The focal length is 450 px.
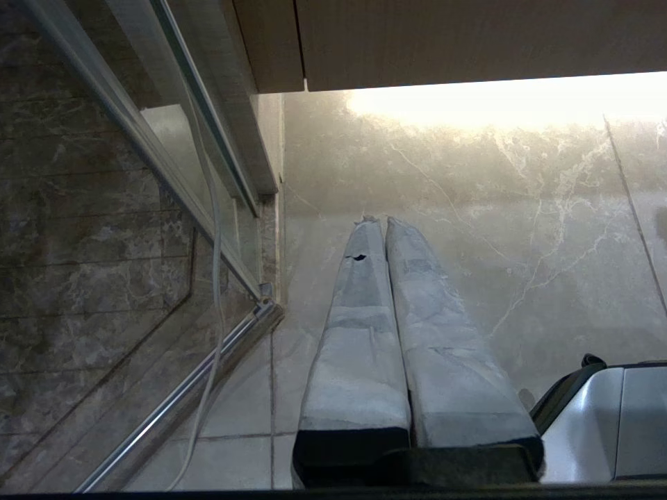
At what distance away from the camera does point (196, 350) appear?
60.1 cm

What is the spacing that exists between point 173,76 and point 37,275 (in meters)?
0.455

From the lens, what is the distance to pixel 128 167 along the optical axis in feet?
2.385

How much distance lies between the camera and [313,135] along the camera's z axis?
78.4 centimetres

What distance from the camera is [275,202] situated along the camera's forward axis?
0.686m

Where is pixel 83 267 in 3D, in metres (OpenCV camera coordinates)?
(-0.370, 0.026, 0.659)

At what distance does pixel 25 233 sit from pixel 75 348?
0.212m

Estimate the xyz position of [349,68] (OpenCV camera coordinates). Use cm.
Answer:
(1.7, -21.2, 52.7)

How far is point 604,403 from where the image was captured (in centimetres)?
37.8

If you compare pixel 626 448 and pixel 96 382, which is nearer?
pixel 626 448

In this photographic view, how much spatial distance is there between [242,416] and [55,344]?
0.276m

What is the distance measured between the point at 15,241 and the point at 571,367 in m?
0.819

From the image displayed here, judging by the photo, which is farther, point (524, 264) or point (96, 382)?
point (524, 264)

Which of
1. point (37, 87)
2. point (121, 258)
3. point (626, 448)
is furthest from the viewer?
point (37, 87)

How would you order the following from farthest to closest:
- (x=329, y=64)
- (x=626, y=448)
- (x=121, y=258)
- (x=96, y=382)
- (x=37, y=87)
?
(x=37, y=87), (x=121, y=258), (x=96, y=382), (x=329, y=64), (x=626, y=448)

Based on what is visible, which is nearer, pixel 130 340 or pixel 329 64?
pixel 329 64

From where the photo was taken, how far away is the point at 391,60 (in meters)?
0.519

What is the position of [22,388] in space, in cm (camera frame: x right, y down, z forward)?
(-41.4, 18.4, 58.9)

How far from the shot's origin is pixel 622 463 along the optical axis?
1.184 feet

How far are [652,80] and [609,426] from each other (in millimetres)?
665

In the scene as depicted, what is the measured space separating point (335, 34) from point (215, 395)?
1.566 ft

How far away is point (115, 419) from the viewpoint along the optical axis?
1.872ft

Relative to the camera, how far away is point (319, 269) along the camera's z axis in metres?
0.689
